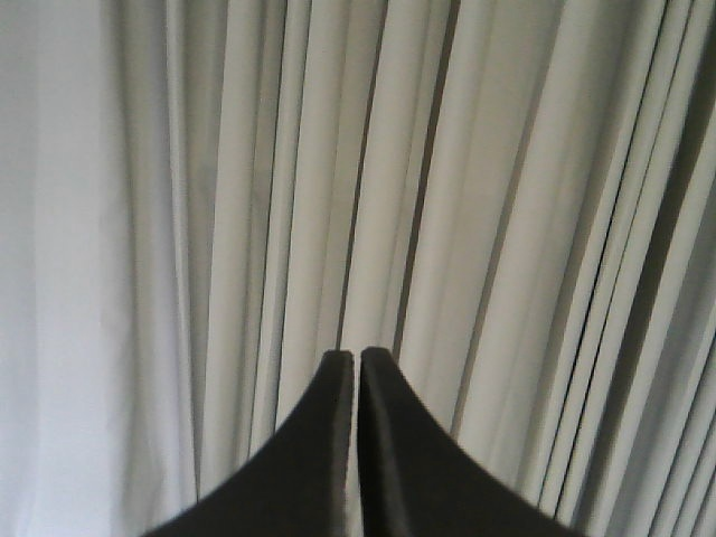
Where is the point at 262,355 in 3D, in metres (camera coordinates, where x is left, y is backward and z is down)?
(0.174, -0.964, 0.180)

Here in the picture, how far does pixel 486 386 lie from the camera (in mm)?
989

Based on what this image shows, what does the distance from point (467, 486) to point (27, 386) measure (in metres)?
0.991

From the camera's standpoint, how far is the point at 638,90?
2.703ft

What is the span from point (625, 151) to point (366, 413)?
2.857 ft

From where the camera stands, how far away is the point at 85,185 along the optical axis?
81.2cm

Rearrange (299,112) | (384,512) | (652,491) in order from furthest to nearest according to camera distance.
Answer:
(652,491) > (299,112) > (384,512)

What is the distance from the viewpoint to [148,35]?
2.728ft

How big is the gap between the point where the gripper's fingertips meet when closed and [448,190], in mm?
804

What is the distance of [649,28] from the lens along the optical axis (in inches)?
32.24

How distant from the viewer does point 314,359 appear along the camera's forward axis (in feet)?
3.281

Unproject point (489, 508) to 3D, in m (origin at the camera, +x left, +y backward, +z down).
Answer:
(-0.015, -0.064, 0.029)

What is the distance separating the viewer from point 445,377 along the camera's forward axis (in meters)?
1.017

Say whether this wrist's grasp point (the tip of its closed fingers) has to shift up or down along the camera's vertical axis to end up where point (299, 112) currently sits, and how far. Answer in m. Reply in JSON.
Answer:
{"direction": "up", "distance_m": 0.246}

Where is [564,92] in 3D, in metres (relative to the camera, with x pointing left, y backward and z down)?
(-0.308, -0.854, -0.245)

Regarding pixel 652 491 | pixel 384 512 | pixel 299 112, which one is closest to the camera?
pixel 384 512

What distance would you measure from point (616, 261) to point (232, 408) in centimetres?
72.4

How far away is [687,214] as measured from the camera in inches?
34.62

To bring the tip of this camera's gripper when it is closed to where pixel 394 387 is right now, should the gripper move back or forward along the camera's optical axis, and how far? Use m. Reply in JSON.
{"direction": "back", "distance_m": 0.022}

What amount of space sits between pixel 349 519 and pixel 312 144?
0.726m

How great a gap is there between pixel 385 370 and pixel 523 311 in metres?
0.892

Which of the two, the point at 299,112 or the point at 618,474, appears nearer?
the point at 299,112

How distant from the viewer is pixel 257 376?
982 millimetres

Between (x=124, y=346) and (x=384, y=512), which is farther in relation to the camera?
(x=124, y=346)

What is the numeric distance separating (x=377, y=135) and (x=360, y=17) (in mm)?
183

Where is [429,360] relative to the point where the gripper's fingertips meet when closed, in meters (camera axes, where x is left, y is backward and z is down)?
(-0.120, -0.881, 0.167)
